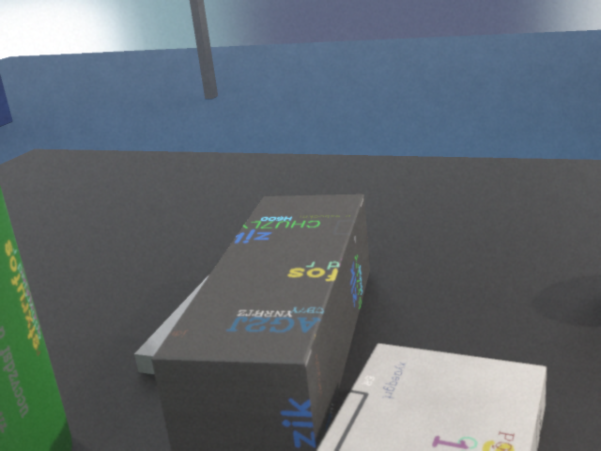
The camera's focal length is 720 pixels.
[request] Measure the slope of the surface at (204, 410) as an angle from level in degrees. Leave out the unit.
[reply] 90
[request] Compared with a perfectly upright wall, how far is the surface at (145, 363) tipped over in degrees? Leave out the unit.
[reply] 0
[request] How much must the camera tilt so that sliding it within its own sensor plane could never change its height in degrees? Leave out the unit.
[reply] 67
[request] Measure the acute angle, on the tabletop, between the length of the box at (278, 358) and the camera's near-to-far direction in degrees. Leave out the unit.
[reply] 14
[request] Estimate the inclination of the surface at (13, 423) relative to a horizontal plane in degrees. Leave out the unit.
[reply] 90
